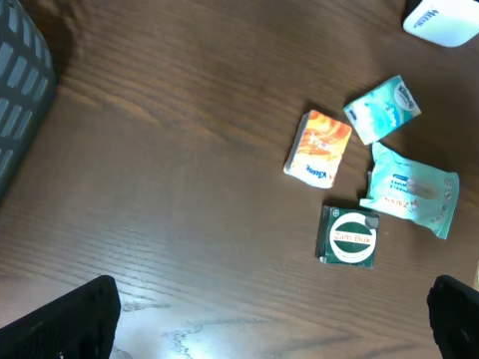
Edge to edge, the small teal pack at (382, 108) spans 5.2 centimetres.
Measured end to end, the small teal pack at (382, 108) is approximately 7.7 centimetres.
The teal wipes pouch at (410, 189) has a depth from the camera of 36.9 centimetres.
